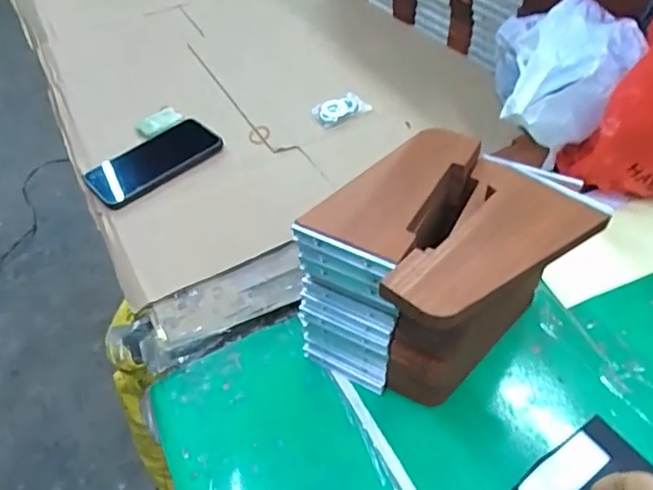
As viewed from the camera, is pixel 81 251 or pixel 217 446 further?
pixel 81 251

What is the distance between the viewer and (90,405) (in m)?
1.208

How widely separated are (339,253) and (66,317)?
1.275 m

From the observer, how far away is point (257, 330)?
0.510 meters

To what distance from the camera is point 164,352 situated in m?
0.472

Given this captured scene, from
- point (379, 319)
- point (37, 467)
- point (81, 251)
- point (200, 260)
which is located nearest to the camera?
point (379, 319)

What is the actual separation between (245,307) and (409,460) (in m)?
0.210

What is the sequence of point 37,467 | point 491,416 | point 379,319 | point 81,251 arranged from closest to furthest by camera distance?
point 379,319 → point 491,416 → point 37,467 → point 81,251

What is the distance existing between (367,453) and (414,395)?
60 millimetres

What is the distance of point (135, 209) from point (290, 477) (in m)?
0.368

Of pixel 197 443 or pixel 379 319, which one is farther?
pixel 197 443

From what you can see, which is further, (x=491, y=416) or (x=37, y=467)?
(x=37, y=467)

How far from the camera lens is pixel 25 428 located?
3.904 ft

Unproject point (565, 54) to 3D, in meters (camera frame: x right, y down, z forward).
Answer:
(0.245, -0.196, 0.542)

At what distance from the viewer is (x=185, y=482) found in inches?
16.25

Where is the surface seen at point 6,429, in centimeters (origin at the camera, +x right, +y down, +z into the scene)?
(-71.7, 41.4, 119.0)

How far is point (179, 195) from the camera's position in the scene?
64.5 centimetres

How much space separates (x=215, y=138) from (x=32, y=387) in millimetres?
921

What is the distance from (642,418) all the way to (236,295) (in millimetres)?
374

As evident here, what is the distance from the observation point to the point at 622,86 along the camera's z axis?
536 millimetres

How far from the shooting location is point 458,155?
1.344 ft

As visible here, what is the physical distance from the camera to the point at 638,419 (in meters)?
0.429

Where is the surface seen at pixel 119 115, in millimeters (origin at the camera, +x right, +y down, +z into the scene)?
(-481, -301, 1233)
